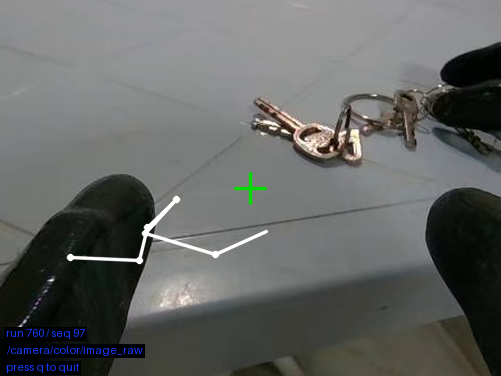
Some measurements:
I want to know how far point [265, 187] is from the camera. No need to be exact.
19 cm
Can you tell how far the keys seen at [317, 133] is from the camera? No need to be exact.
22 cm
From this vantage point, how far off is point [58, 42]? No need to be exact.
28 cm
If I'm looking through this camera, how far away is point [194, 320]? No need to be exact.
14 cm
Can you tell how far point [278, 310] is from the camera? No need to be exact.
15 cm
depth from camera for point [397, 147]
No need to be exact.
23 cm
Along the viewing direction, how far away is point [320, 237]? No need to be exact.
17 cm
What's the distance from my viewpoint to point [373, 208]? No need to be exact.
19 cm
